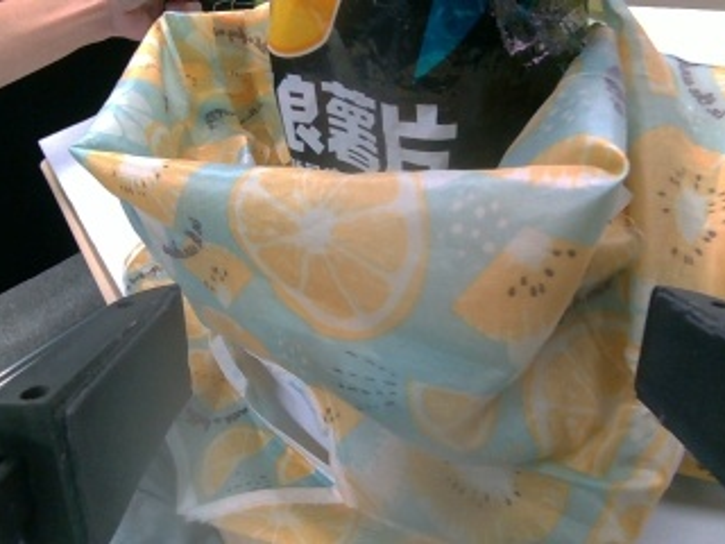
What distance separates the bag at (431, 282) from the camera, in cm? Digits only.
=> 8.9
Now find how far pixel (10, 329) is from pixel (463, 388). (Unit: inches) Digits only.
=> 68.6
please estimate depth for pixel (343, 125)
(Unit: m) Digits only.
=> 0.122
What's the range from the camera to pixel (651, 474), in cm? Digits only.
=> 10.6
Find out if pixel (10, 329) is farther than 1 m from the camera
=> Yes
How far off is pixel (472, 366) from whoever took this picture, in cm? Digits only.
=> 9.2
